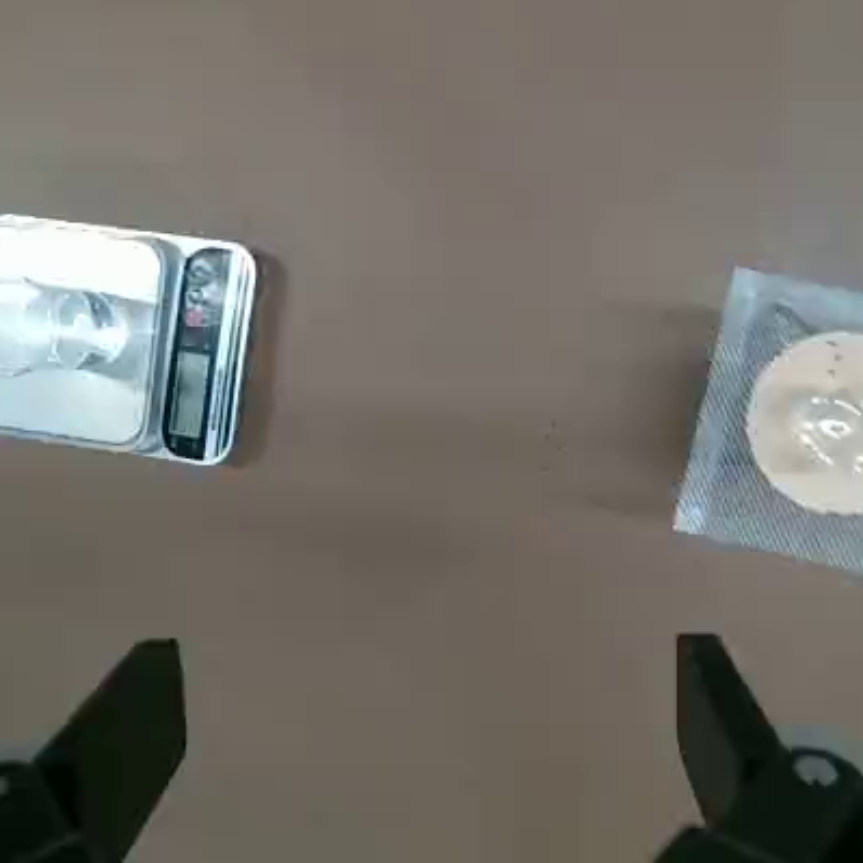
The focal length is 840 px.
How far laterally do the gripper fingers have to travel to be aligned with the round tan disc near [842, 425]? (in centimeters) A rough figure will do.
Lining my fingers up with the round tan disc near [842, 425] takes a sideways move of 17 centimeters right.
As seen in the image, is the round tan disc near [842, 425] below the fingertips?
No.
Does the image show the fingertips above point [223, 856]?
Yes.
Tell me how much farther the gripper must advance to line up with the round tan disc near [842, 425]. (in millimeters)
Along the tool axis, the round tan disc near [842, 425] sits beyond the tool tip by 222 millimeters.
